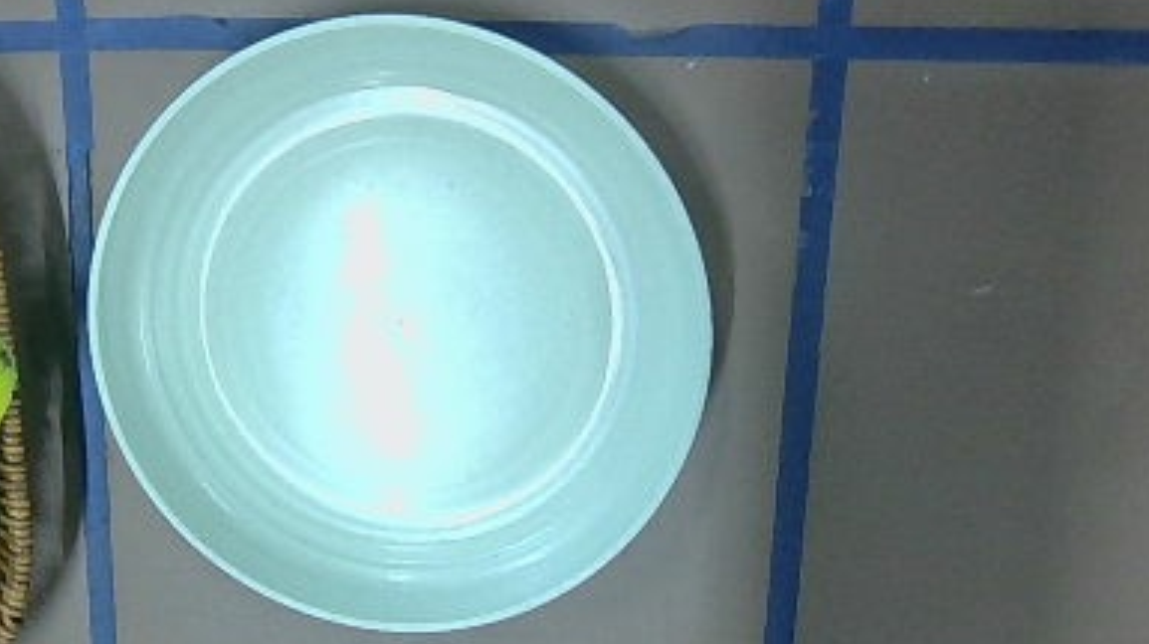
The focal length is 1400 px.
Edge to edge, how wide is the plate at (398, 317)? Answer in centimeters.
19.7
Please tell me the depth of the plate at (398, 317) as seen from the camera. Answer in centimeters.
45.2
